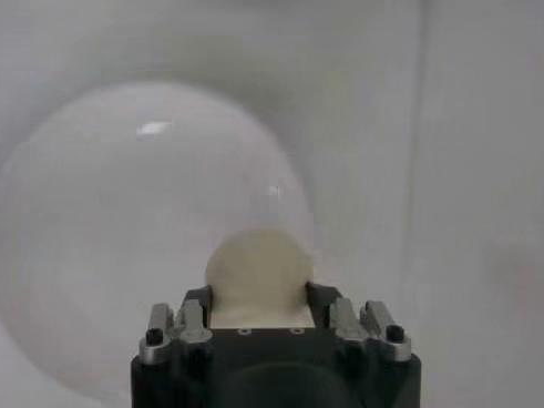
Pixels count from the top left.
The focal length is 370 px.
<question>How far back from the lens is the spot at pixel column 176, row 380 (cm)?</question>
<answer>13.1</answer>
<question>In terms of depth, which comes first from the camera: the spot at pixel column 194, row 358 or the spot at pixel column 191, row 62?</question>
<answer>spot at pixel column 194, row 358</answer>
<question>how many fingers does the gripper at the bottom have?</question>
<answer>two fingers</answer>
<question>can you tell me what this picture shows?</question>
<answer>a black and silver gripper is at a rounded cream-coloured object, with a big pale round plate-like thing on a whitish surface behind it.</answer>
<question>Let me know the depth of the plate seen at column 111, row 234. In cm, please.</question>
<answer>34.7</answer>
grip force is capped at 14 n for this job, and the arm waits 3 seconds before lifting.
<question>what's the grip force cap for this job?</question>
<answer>the grip force is capped at 14 n.</answer>
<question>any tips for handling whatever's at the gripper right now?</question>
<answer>keep the grip gentle so it doesn't get squashed or marked.</answer>
